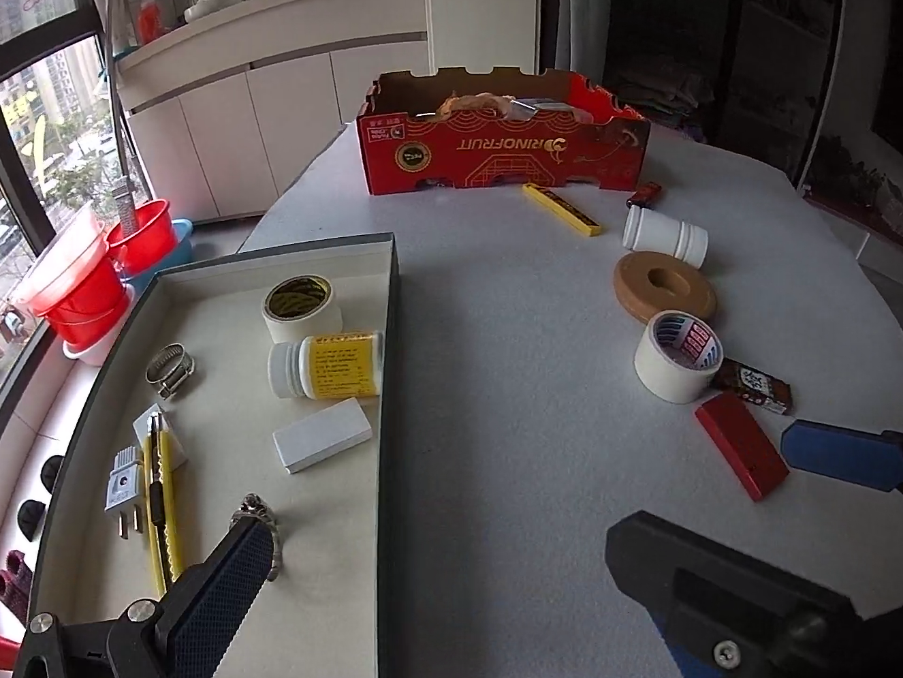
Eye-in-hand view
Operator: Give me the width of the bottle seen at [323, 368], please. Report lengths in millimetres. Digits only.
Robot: 33
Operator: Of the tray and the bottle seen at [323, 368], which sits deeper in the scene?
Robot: bottle
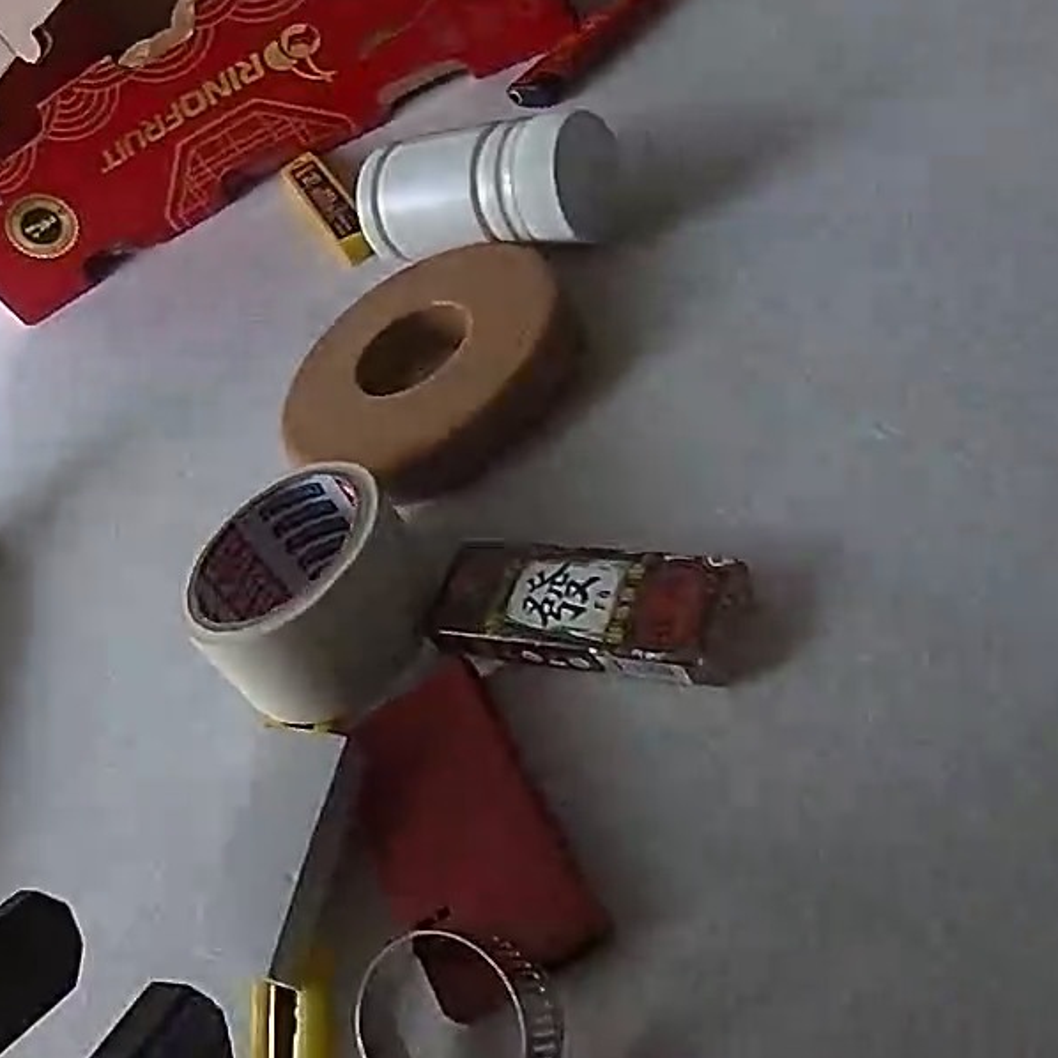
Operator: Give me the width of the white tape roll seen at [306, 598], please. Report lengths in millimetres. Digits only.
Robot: 49
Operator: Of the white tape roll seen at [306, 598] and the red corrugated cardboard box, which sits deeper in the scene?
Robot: red corrugated cardboard box
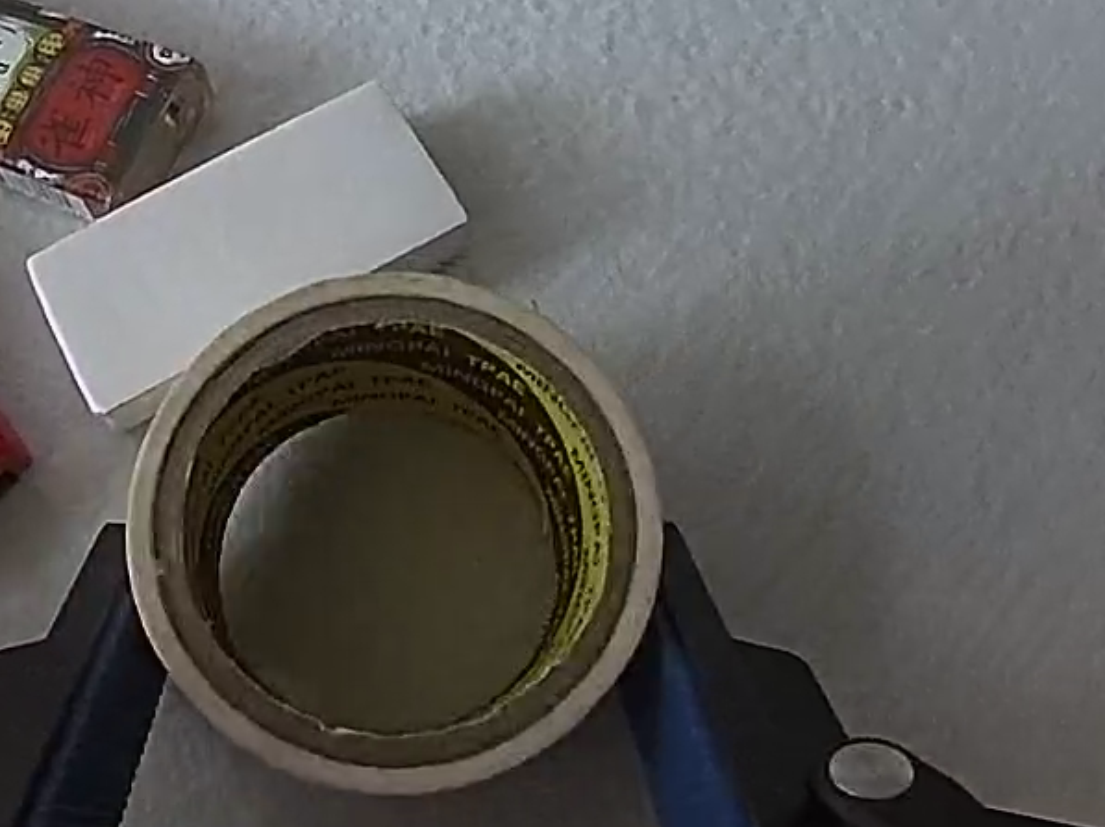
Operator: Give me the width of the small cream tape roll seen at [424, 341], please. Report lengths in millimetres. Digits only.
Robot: 46
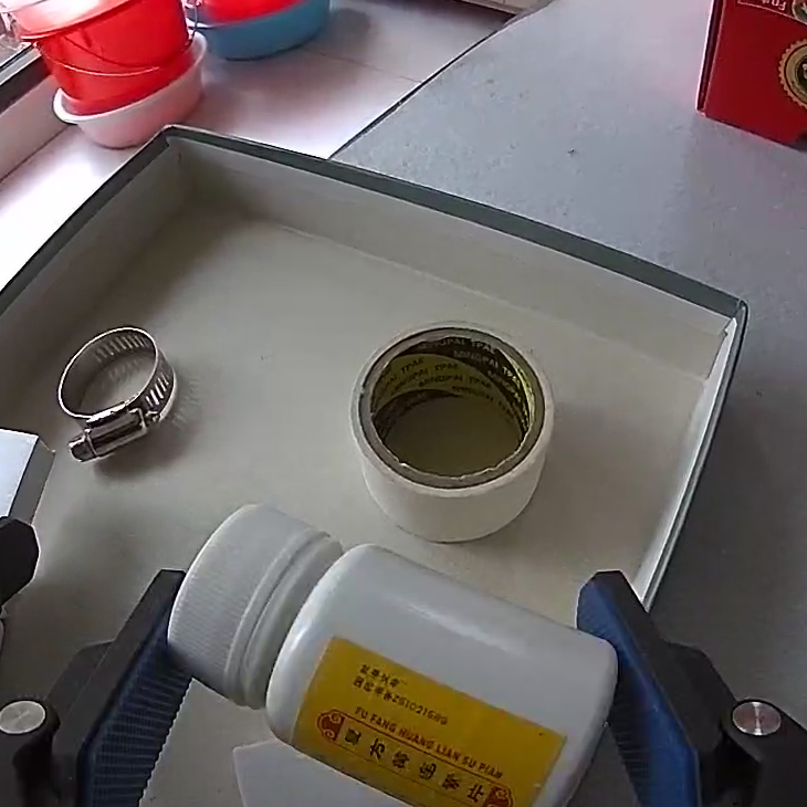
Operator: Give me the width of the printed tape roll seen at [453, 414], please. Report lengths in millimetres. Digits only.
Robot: 44
